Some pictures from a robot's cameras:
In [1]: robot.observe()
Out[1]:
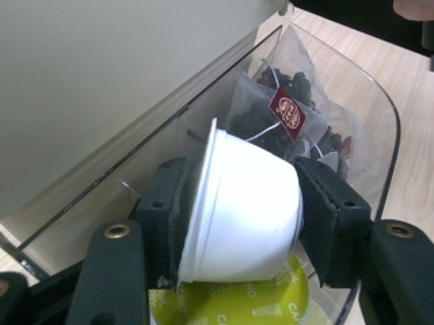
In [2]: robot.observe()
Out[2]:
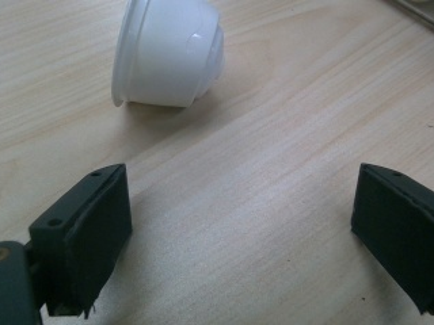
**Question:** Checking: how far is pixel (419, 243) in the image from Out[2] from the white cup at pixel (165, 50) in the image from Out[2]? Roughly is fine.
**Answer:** 9 cm

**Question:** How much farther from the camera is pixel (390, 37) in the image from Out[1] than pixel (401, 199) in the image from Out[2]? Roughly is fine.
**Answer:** 39 cm

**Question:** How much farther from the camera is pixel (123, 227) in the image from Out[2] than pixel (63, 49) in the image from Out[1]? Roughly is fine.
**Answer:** 3 cm

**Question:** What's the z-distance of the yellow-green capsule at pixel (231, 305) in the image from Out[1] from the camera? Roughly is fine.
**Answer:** 8 cm

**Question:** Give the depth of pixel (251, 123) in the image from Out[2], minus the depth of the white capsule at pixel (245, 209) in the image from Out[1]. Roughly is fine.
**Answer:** 5 cm

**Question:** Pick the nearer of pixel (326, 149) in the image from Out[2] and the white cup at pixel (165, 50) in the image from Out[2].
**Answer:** The white cup at pixel (165, 50) in the image from Out[2]

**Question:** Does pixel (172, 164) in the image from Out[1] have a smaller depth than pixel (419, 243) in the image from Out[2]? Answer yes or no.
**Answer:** No

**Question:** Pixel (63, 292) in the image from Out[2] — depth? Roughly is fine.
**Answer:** 6 cm

